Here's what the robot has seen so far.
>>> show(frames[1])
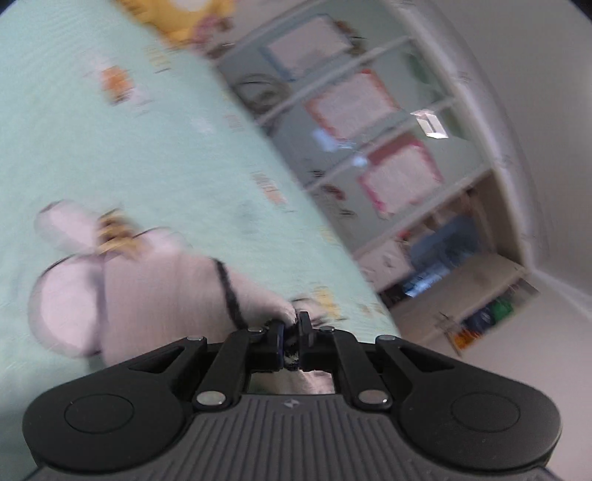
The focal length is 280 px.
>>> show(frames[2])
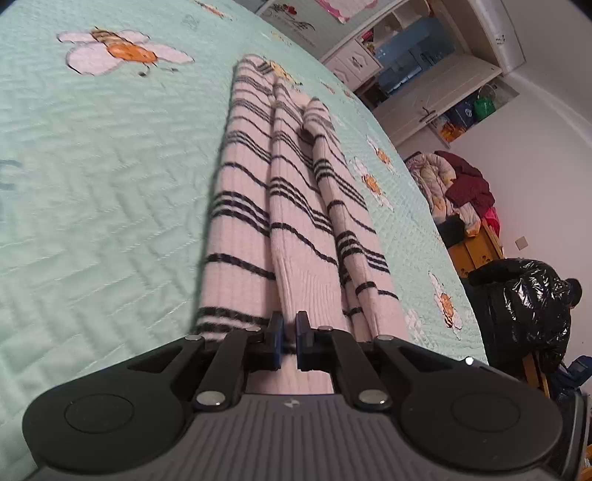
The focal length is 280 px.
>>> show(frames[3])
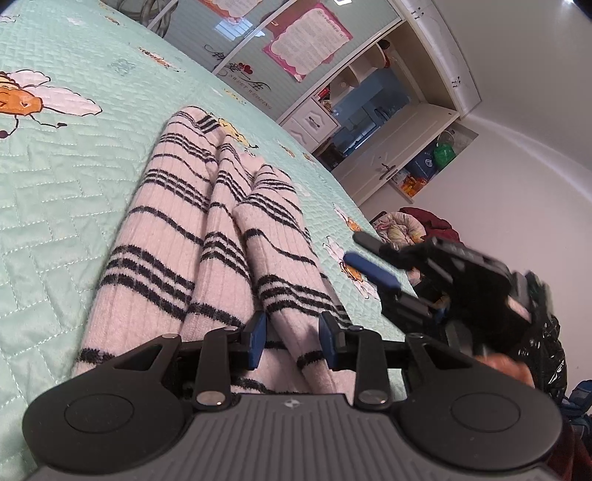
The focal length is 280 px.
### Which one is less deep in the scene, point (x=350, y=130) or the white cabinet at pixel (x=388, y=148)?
The white cabinet at pixel (x=388, y=148)

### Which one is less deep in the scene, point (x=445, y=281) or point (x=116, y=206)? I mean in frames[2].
Point (x=116, y=206)

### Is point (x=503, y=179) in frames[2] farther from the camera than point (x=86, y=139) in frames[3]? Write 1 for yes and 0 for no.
1

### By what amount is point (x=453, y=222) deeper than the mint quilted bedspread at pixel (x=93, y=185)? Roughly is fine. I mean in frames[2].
1.2 m

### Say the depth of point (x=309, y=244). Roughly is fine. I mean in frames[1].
0.8 m

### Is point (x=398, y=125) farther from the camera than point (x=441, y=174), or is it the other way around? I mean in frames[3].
Point (x=398, y=125)

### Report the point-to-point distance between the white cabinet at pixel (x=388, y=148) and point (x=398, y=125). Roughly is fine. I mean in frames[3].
0.4 m

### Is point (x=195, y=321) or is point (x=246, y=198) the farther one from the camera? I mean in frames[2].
Point (x=246, y=198)

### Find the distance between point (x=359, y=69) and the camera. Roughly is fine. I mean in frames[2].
2.0 m

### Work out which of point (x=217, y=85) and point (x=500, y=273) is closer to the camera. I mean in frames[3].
Point (x=500, y=273)

